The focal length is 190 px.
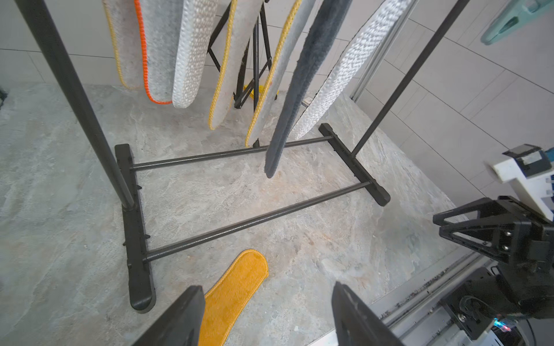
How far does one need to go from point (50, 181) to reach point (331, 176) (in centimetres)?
59.6

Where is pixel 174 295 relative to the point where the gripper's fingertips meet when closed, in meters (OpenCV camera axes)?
(-0.144, 0.111, 0.197)

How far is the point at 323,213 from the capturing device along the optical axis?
455 mm

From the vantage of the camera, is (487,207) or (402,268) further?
(402,268)

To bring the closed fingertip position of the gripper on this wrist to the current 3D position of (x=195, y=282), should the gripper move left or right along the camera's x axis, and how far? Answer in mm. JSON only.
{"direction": "left", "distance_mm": 119}

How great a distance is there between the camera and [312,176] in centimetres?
51.7

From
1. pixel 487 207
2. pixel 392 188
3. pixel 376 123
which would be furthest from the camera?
pixel 392 188

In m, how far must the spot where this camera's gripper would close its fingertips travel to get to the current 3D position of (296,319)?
0.275

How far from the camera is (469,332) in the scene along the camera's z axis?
0.371 metres

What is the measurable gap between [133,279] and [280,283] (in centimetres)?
22.6

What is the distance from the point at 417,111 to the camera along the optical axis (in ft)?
2.475

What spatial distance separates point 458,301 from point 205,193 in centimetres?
56.8

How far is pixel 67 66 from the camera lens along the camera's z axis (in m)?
0.175

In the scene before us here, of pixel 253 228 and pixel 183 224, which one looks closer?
pixel 183 224

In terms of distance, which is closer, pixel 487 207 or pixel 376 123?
pixel 487 207

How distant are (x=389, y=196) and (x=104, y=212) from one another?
2.107 feet

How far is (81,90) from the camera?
0.191 metres

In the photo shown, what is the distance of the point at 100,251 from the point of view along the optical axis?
30.0cm

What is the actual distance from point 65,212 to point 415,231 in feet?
2.457

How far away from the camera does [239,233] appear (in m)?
0.373

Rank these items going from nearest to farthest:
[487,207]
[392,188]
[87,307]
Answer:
[87,307] < [487,207] < [392,188]

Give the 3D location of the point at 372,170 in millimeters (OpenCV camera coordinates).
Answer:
(328, -31, 614)

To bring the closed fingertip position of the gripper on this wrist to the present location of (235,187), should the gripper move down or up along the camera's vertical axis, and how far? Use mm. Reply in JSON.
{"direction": "up", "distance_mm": 37}

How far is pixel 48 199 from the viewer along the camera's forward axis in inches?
12.72

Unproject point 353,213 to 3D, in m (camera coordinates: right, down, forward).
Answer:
(0.211, 0.076, 0.483)

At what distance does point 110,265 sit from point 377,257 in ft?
1.643

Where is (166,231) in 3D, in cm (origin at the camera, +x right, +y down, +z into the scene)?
(-18.1, 8.4, 34.1)
